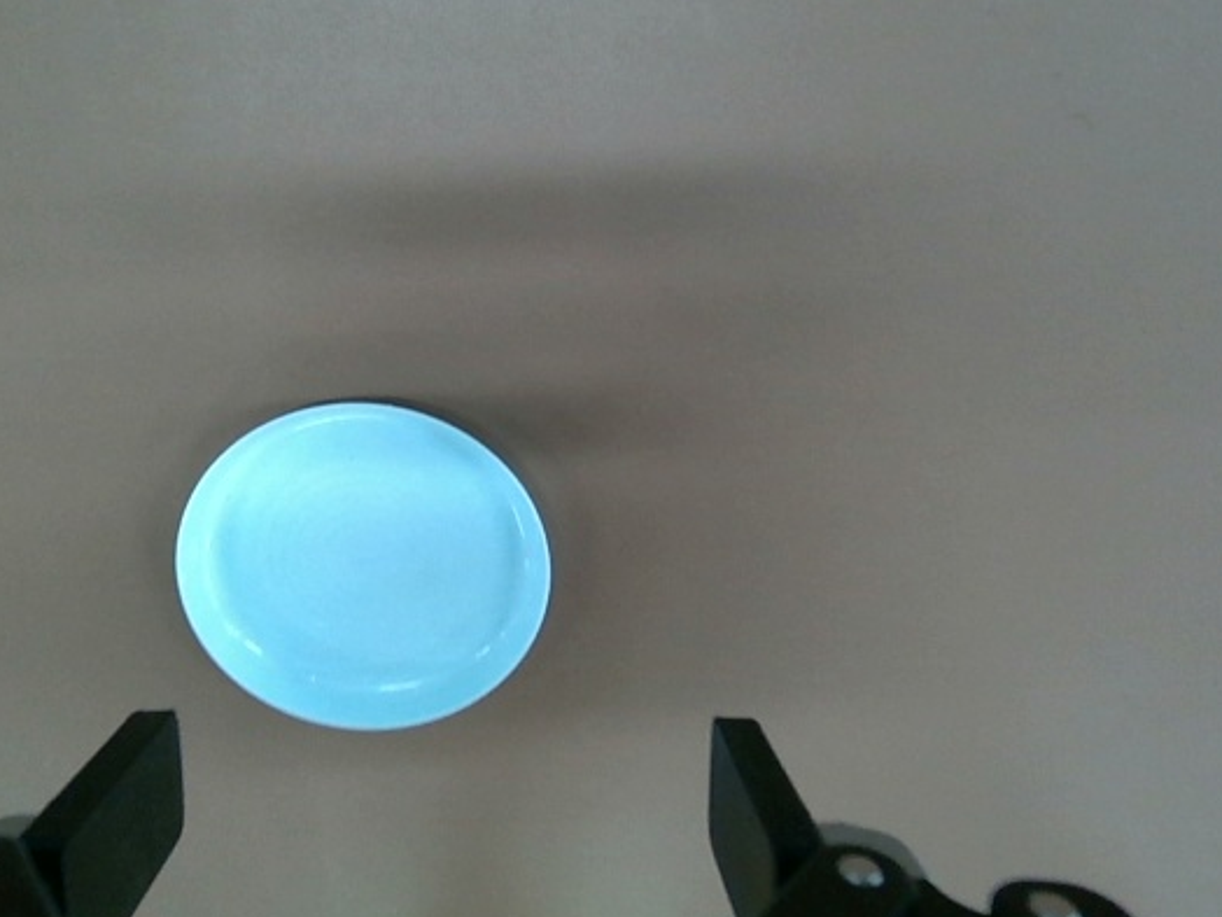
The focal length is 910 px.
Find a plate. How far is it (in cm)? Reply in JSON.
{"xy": [364, 554], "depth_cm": 46.3}
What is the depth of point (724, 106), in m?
0.389
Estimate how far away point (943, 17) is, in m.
0.378
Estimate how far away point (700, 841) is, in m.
0.533
